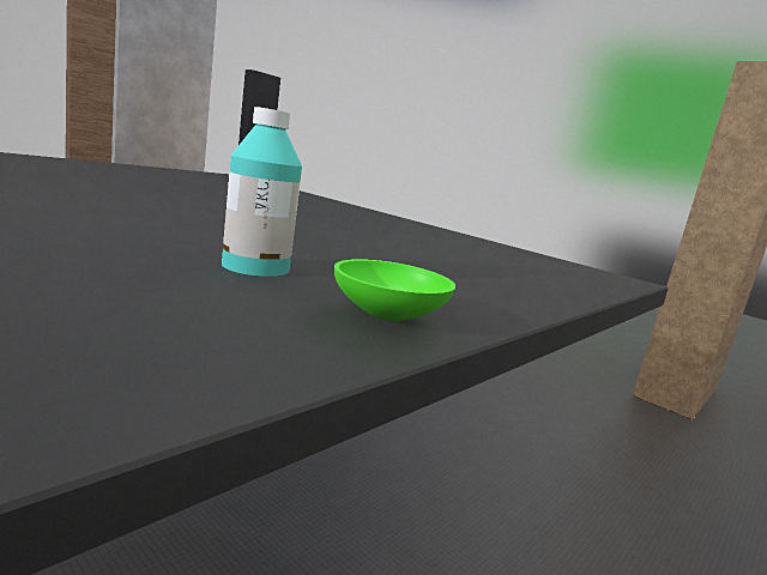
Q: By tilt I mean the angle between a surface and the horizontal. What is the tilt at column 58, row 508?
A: 90 deg
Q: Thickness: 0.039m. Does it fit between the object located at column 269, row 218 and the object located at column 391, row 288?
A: yes
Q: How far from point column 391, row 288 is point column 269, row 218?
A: 0.118m
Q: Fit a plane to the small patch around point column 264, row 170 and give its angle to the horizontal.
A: 90 deg
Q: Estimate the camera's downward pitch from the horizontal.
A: 14 deg
